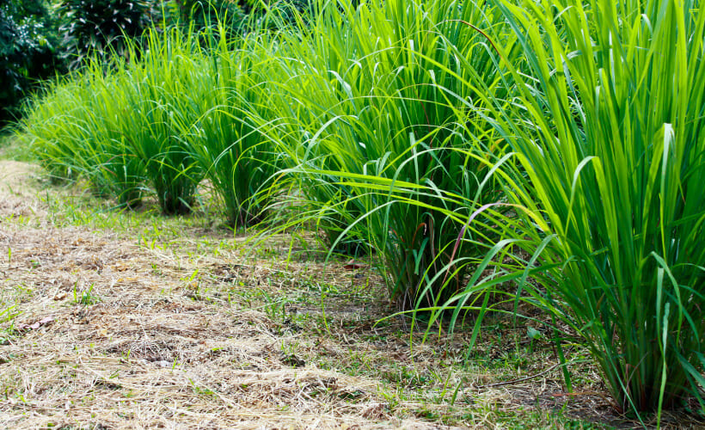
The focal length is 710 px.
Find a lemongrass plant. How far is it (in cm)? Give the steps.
Location: (233, 126)
Opposite edges: (221, 25), (243, 224)
Span in the image = √((243 − 221)² + (224 − 25)²) = 200 px
Actual span ≈ 120.0 cm
Depth = focal length × actual span ÷ span in the image = 710 × 120.0 ÷ 200 = 426.0 cm
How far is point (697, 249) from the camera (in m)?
2.296
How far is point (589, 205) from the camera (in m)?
2.339
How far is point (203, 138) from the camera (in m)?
4.207
